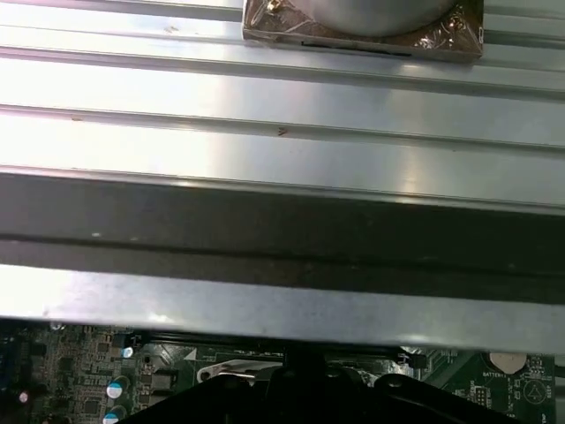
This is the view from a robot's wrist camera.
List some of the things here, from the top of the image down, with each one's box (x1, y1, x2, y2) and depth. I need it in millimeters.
1. brown box: [244, 0, 484, 62], 232 mm
2. green circuit board: [19, 326, 556, 424], 185 mm

